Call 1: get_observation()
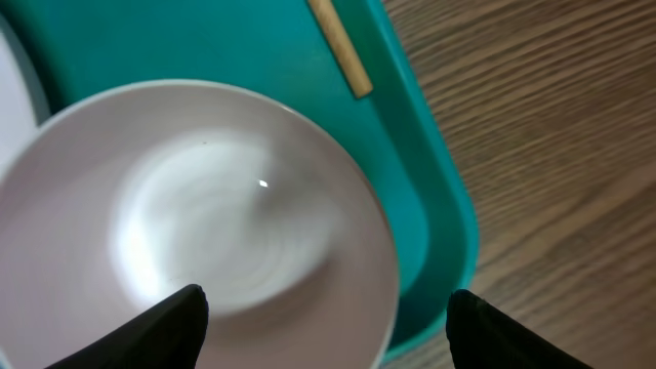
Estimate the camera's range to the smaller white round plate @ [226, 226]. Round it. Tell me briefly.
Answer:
That's 5 in.
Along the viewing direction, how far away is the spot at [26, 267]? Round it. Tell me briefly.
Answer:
It's roughly 4 in from the lens.
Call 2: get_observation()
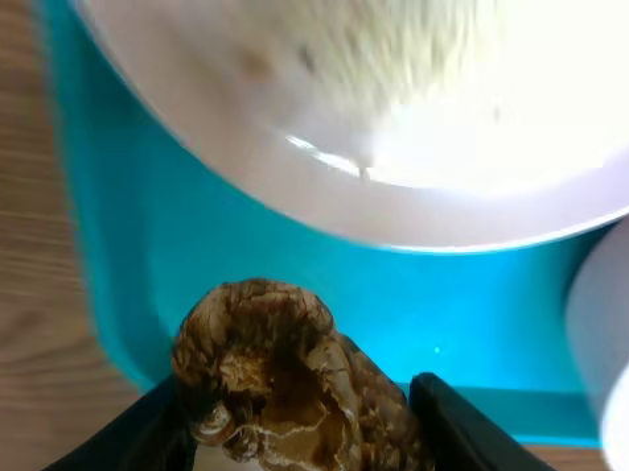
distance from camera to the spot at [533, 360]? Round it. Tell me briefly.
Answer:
Looks like 7 in.
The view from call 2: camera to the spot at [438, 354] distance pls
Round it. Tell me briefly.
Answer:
Roughly 7 in.
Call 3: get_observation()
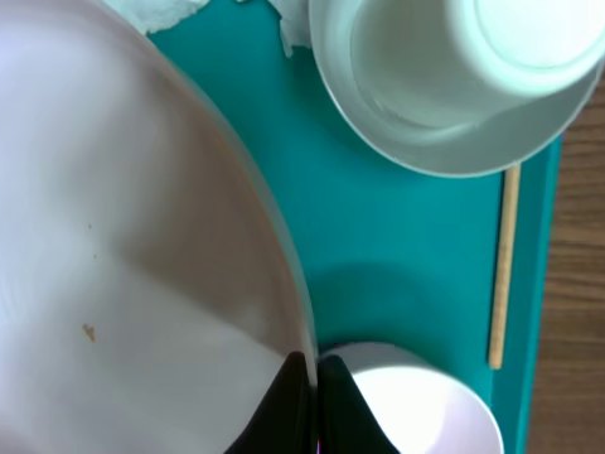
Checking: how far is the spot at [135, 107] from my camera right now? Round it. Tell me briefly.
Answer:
Looks like 4 in.
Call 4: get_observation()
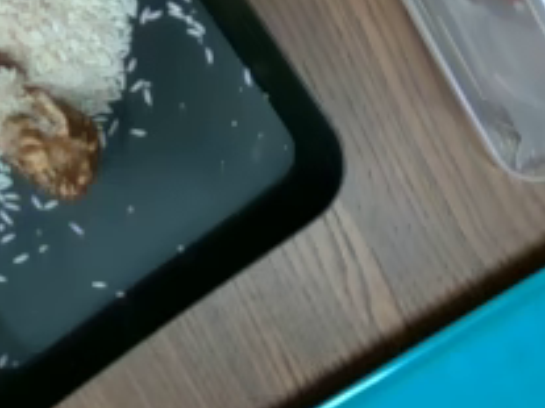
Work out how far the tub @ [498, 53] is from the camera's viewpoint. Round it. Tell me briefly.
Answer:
Approximately 15 in.
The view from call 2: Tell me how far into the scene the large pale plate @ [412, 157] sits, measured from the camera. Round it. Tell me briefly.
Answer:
About 5 in from the camera.
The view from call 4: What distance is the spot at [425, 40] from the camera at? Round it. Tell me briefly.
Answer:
Depth: 15 in.
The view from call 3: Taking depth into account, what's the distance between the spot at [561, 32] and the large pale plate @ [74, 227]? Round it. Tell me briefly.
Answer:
Approximately 6 in.
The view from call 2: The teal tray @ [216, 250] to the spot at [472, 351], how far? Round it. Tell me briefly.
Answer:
Somewhere around 4 in.
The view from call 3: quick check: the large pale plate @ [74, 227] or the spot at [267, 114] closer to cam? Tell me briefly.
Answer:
The large pale plate @ [74, 227], I think.
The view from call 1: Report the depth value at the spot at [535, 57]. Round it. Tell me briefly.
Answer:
It's roughly 5 in from the lens.
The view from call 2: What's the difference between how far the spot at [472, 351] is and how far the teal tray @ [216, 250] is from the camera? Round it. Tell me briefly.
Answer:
The spot at [472, 351] sits 1 in further back.
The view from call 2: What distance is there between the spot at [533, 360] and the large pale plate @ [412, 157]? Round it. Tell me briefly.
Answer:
They're about 4 in apart.
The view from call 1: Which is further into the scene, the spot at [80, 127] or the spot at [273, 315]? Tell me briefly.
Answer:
Probably the spot at [273, 315].
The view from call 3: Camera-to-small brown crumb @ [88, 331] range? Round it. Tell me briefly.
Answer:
Maybe 5 in.
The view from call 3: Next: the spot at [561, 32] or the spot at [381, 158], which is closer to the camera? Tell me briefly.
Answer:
Should be the spot at [561, 32].
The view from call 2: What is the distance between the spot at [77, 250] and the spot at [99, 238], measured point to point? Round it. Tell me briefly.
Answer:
About 1 in.
